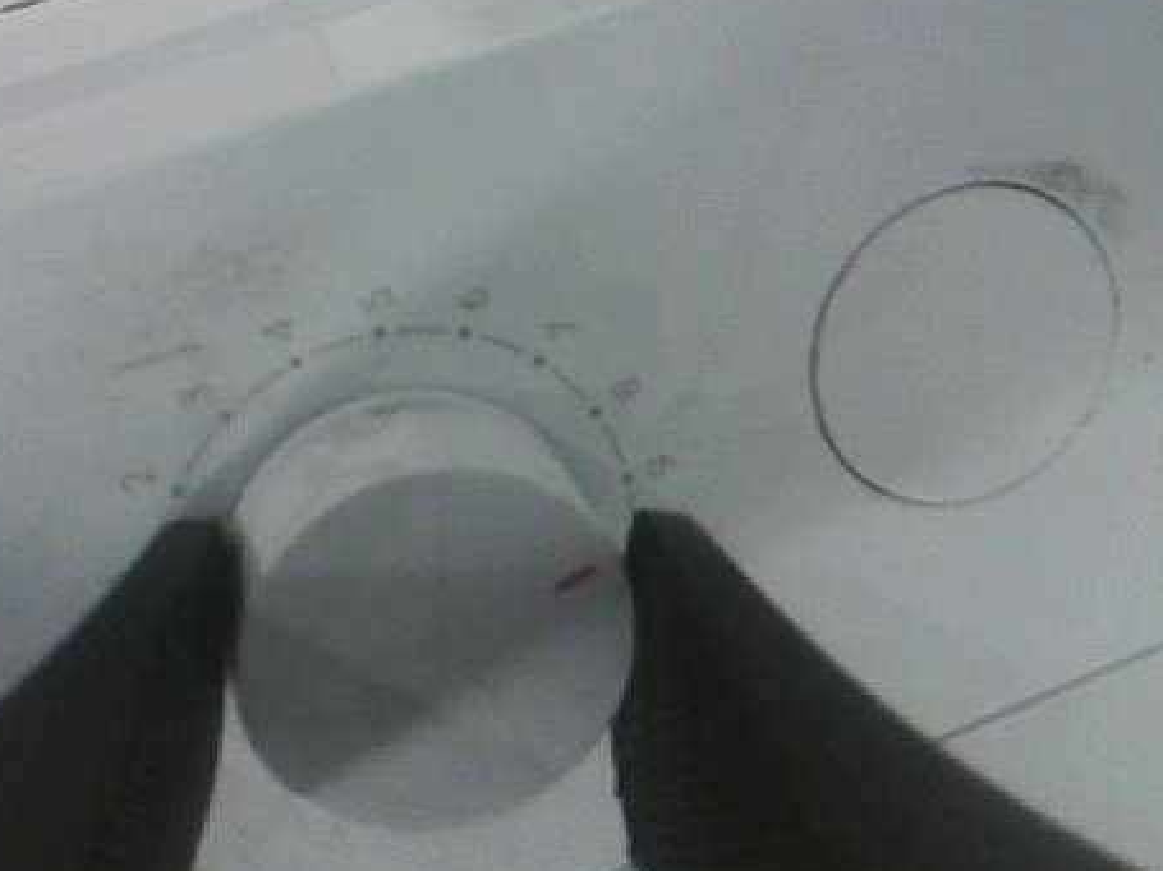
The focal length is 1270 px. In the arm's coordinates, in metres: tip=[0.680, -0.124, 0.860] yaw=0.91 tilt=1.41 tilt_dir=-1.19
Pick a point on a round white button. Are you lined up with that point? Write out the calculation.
Round white button: pixel (962, 348)
Spot straight below the gripper: (413, 614)
Gap right in the image ≈ -0.008 m (measured parallel to the ground, though from here the point appears right of the landing spot)
Gap up in the image ≈ -0.009 m (measured parallel to the ground, though from here the point appears above the landing spot)
Image right, in the arm's axes = (cos(yaw), sin(yaw)) = (cos(0.91), sin(0.91)) = (0.614, 0.790)
Image up, in the arm's axes = (-sin(yaw), cos(yaw)) = (-0.790, 0.614)
Move = gap right * image right + gap up * image up = -0.008 * (0.614, 0.790) + (-0.009) * (-0.790, 0.614) = (0.002, -0.012) m
Goal = tip + move = (0.680, -0.124) + (0.002, -0.012) = (0.682, -0.136) m
Length of the move = sqrt(0.002^2 + (-0.012)^2) = 0.012 m
Lined up (within 0.02 m)? 0.012 < 0.02, so yes
